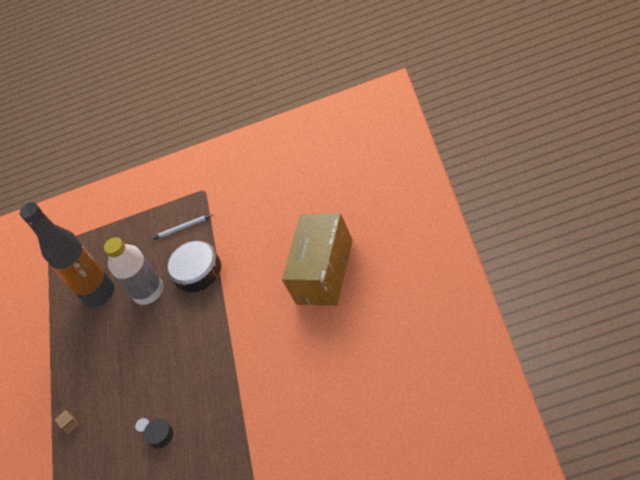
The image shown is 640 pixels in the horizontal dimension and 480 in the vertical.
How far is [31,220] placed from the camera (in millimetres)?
1501

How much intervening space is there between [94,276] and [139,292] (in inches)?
3.15

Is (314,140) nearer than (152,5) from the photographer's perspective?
Yes

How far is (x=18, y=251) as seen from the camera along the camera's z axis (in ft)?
5.897

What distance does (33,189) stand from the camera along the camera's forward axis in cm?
304.0

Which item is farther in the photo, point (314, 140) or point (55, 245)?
point (314, 140)

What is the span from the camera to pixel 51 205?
72.61 inches

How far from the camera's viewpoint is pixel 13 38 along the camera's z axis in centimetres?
355.4

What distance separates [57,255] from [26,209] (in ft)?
0.298

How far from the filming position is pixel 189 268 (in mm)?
1605

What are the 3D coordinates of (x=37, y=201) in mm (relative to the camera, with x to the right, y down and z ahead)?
(-851, -116, 3002)

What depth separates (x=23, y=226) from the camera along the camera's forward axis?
72.16 inches

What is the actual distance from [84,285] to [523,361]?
1.046 m

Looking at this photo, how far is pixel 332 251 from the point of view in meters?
1.499

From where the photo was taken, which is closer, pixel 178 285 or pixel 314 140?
pixel 178 285

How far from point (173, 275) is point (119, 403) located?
22.0cm

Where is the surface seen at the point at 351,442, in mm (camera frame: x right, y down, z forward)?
(44, 280, 1377)
